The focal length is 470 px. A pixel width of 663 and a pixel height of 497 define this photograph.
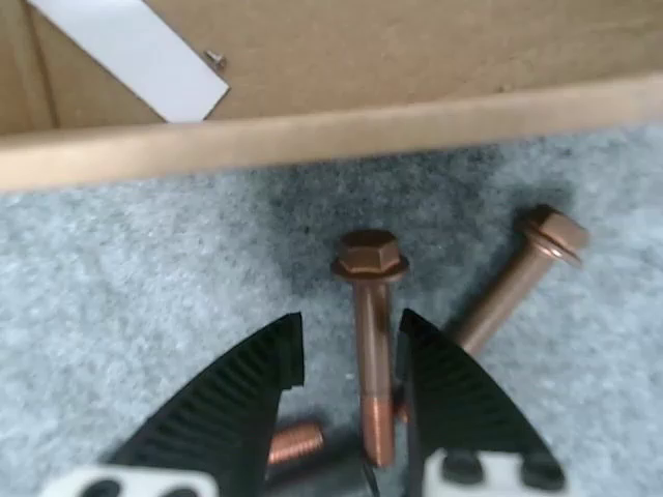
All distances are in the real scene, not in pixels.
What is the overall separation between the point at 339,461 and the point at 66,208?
10.6cm

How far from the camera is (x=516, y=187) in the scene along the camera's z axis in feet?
0.429

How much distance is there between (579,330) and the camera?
14.3 centimetres

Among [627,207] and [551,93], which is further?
[627,207]

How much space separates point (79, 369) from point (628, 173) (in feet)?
0.551

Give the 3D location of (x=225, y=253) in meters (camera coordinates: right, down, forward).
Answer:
(-0.030, 0.001, 0.132)

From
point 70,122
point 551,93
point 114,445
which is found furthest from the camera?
point 114,445

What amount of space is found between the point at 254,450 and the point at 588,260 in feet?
0.353

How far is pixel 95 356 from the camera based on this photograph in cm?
13.9

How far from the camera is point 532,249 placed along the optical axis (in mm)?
124

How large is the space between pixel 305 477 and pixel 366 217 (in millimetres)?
80

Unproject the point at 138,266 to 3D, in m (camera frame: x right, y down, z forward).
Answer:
(-0.054, 0.005, 0.133)

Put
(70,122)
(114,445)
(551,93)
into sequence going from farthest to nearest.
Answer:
(114,445) → (70,122) → (551,93)

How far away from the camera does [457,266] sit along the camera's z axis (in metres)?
0.136

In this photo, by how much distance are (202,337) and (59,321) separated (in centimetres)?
4.1

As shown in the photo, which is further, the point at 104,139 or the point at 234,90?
the point at 234,90

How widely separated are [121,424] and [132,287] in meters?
0.045

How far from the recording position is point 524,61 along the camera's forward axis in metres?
0.122

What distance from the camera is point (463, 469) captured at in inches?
2.95

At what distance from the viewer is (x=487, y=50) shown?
0.396ft

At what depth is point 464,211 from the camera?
13.2 centimetres

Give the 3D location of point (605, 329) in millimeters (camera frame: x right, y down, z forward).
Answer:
(84, 25, 143)

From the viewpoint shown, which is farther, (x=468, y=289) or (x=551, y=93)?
(x=468, y=289)
